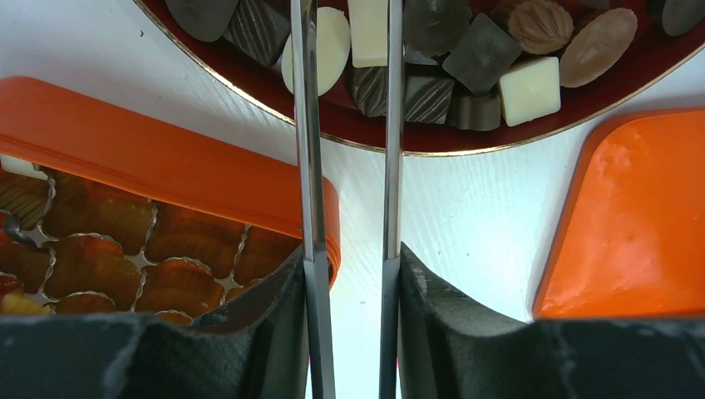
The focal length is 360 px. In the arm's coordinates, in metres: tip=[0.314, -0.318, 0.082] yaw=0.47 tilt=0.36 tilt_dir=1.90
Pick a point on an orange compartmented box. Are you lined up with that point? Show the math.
Orange compartmented box: pixel (150, 214)
Going straight down, the gripper lands at: (347, 172)
Gap right in the image ≈ -0.100 m
Gap up in the image ≈ -0.004 m
Image right, in the arm's axes = (cos(yaw), sin(yaw)) = (cos(0.47), sin(0.47)) = (0.892, 0.453)
Image up, in the arm's axes = (-sin(yaw), cos(yaw)) = (-0.453, 0.892)
Move = gap right * image right + gap up * image up = -0.100 * (0.892, 0.453) + (-0.004) * (-0.453, 0.892) = (-0.087, -0.049) m
New position = tip + move = (0.314, -0.318) + (-0.087, -0.049) = (0.227, -0.367) m
Distance to move = sqrt((-0.087)^2 + (-0.049)^2) = 0.100 m
Lined up (within 0.02 m)? 0.100 >= 0.02, so no
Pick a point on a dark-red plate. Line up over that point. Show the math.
Dark-red plate: pixel (657, 53)
Going straight down, the gripper lands at: (347, 172)
Gap right in the image ≈ 0.144 m
Gap up in the image ≈ 0.068 m
Image right, in the arm's axes = (cos(yaw), sin(yaw)) = (cos(0.47), sin(0.47)) = (0.892, 0.453)
Image up, in the arm's axes = (-sin(yaw), cos(yaw)) = (-0.453, 0.892)
Move = gap right * image right + gap up * image up = 0.144 * (0.892, 0.453) + 0.068 * (-0.453, 0.892) = (0.098, 0.126) m
New position = tip + move = (0.314, -0.318) + (0.098, 0.126) = (0.412, -0.192) m
Distance to move = sqrt(0.098^2 + 0.126^2) = 0.160 m
Lined up already (within 0.02 m)? 0.160 >= 0.02, so no
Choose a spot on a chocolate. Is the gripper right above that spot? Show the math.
Chocolate: pixel (483, 56)
Going straight down, the gripper lands at: (347, 172)
Gap right in the image ≈ 0.061 m
Gap up in the image ≈ 0.067 m
Image right, in the arm's axes = (cos(yaw), sin(yaw)) = (cos(0.47), sin(0.47)) = (0.892, 0.453)
Image up, in the arm's axes = (-sin(yaw), cos(yaw)) = (-0.453, 0.892)
Move = gap right * image right + gap up * image up = 0.061 * (0.892, 0.453) + 0.067 * (-0.453, 0.892) = (0.024, 0.087) m
New position = tip + move = (0.314, -0.318) + (0.024, 0.087) = (0.338, -0.231) m
Distance to move = sqrt(0.024^2 + 0.087^2) = 0.090 m
Lined up (within 0.02 m)? 0.090 >= 0.02, so no
